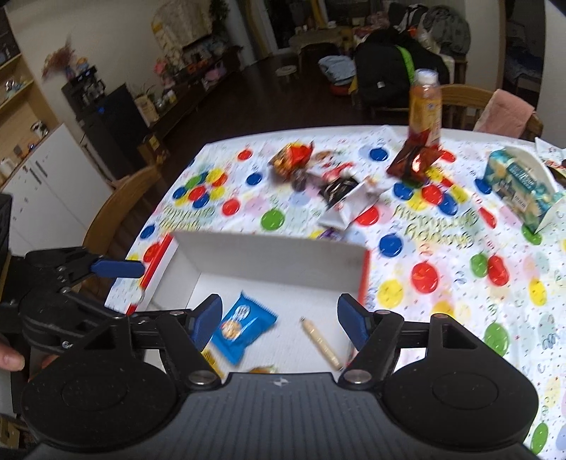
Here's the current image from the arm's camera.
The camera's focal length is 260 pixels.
Prompt: How far into the scene is the surface at (124, 178), counting from the camera?
[a] 221 centimeters [b] 127 centimeters [c] 73 centimeters [d] 384 centimeters
Response: a

Prompt: What's the as-the-crow-flies distance from the surface at (98, 131) to the surface at (253, 349)?
[a] 411 centimeters [b] 237 centimeters
Response: b

Prompt: So how far away from us is the surface at (186, 77) in this picture?
[a] 439 centimeters [b] 277 centimeters
Response: b

Prompt: For this image, determine the depth of the surface at (98, 131).
[a] 178 centimeters [b] 66 centimeters [c] 108 centimeters
Response: a

Prompt: Find the difference in distance from the camera, the surface at (324, 184) versus the surface at (253, 349).
[a] 7 centimeters [b] 28 centimeters [c] 58 centimeters [d] 14 centimeters
Response: d

Prompt: Compute the depth of the surface at (229, 127) in camera coordinates.
[a] 239 centimeters [b] 60 centimeters [c] 150 centimeters [d] 95 centimeters
Response: a

Prompt: In this picture, how far from the camera is the surface at (153, 119)?
[a] 109 centimeters [b] 52 centimeters [c] 228 centimeters [d] 475 centimeters
Response: c

Prompt: How far does the surface at (186, 77) sit from the surface at (124, 178)?
[a] 63 centimeters [b] 100 centimeters [c] 159 centimeters
Response: c

